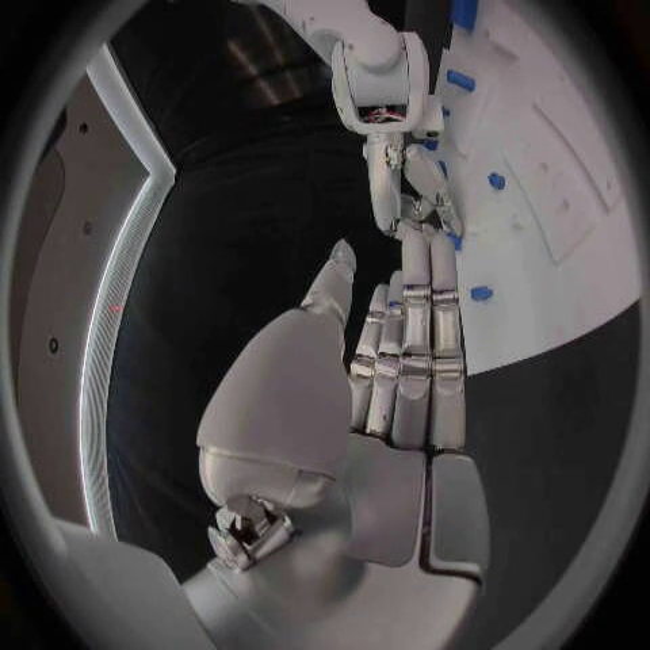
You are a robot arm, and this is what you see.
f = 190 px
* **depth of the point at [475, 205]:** 176 mm.
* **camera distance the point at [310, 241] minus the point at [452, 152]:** 666 mm.
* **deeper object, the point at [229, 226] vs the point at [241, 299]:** The point at [229, 226].
